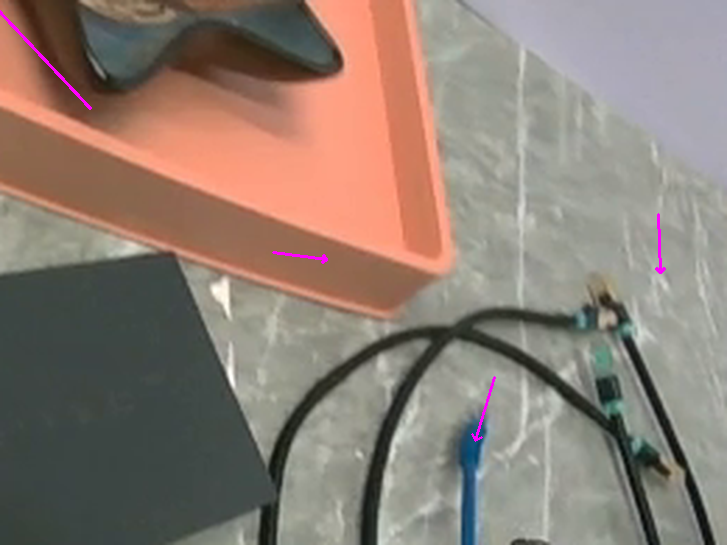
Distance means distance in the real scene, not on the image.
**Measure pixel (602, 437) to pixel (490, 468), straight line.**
11.5 centimeters

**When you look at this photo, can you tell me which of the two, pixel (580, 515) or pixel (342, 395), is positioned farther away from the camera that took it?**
pixel (580, 515)

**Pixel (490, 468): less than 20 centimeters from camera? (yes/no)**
no

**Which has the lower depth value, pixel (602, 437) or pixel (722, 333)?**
pixel (602, 437)

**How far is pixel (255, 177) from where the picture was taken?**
47.3 centimeters

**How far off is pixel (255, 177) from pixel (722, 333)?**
46.5 centimeters

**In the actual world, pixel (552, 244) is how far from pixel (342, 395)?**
25.0 centimeters

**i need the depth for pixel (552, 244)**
68.3 centimeters

